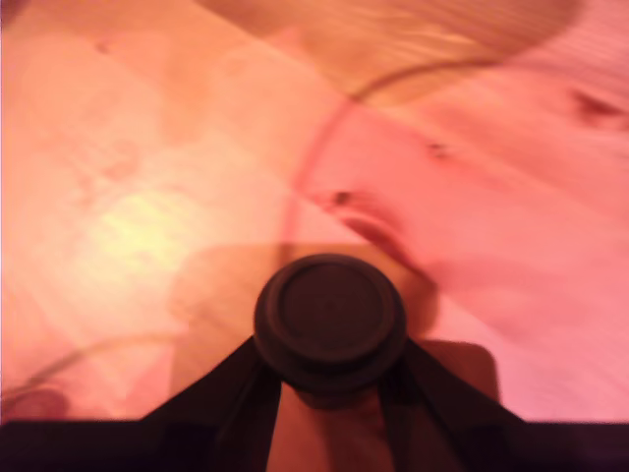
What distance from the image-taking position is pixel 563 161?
0.505 feet

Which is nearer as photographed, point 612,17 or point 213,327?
point 213,327

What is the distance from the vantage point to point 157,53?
0.671 feet

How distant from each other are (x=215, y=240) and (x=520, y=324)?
4.14 inches

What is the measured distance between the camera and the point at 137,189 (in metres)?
0.176

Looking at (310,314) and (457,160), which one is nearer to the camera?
(310,314)

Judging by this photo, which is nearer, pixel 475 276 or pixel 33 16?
pixel 475 276

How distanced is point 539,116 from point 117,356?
0.169 metres

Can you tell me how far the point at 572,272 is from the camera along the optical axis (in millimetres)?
140

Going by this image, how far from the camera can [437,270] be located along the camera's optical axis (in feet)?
0.481

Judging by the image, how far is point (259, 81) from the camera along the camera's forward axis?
0.189 meters

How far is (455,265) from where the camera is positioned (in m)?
0.147

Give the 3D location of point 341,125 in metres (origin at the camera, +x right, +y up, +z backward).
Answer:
(0.008, 0.043, -0.173)

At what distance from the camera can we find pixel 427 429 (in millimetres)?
85

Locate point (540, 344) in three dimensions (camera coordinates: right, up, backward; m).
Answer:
(0.065, -0.033, -0.134)

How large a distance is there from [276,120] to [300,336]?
0.383 feet

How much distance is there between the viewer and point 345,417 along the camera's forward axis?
0.133m

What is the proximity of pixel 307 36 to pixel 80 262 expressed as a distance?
130mm

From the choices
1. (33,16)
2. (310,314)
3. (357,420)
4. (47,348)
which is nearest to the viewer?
(310,314)

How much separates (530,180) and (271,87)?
107mm

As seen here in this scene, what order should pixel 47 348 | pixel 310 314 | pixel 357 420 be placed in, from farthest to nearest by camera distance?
pixel 47 348
pixel 357 420
pixel 310 314

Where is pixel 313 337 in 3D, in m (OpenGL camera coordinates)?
(-0.001, -0.019, -0.083)

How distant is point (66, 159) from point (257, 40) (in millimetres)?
96
